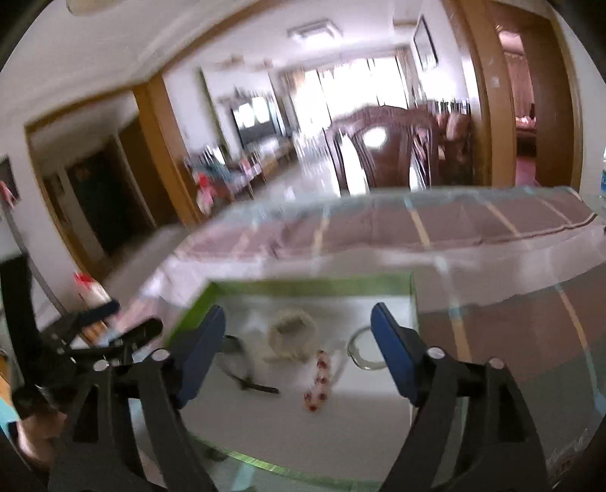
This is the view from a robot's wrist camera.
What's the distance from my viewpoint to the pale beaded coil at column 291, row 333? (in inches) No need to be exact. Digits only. 11
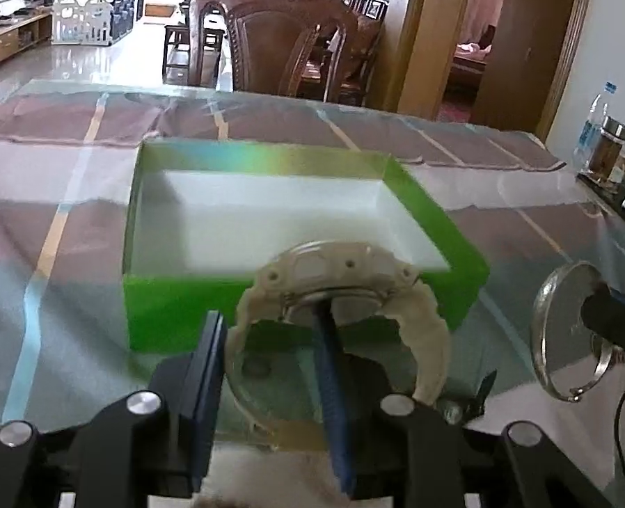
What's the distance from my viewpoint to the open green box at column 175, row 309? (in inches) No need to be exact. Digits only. 10
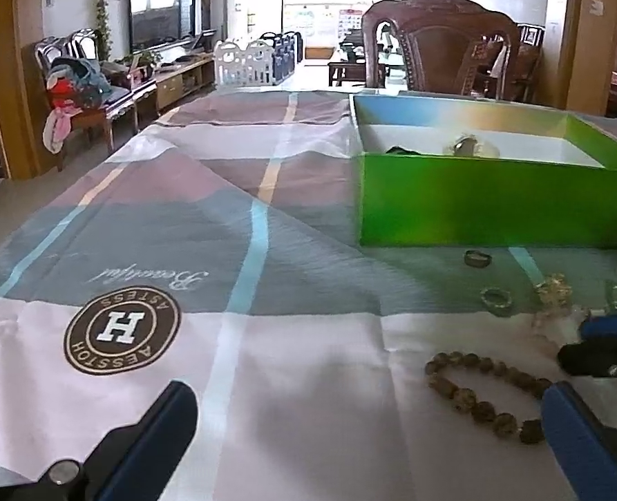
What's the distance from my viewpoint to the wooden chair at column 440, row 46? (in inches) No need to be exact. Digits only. 41
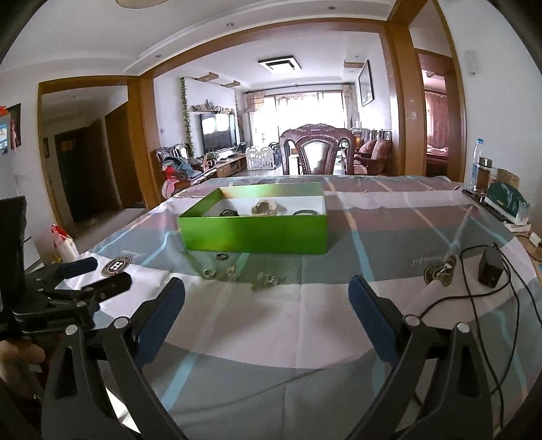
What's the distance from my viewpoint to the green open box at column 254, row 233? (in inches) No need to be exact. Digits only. 14
